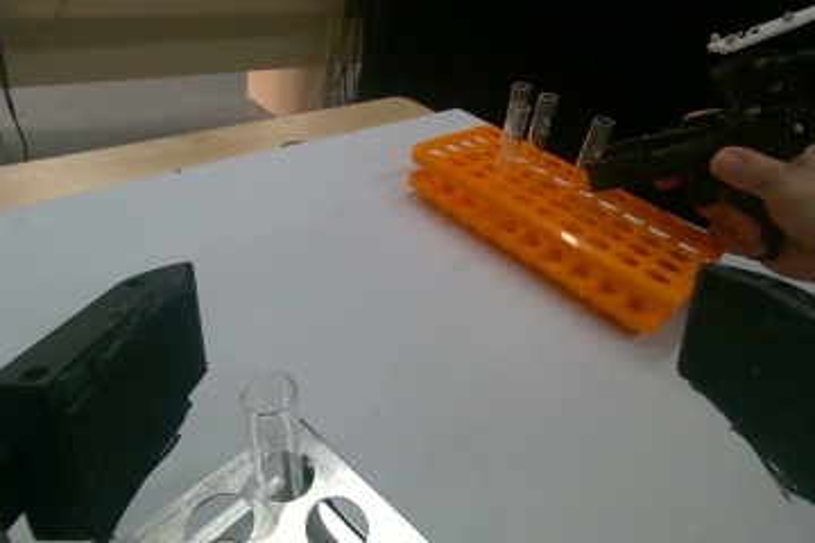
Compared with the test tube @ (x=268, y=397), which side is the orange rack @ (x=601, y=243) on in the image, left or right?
Right.
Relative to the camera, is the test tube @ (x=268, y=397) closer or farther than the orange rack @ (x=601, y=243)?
Closer.
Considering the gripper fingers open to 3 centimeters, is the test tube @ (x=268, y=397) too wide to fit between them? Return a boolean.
False
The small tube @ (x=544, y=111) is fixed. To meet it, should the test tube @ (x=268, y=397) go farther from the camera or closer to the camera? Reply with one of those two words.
Farther.
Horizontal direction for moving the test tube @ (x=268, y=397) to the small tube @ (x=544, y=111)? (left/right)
Right.
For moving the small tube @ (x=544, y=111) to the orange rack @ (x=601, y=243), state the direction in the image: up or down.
Down.
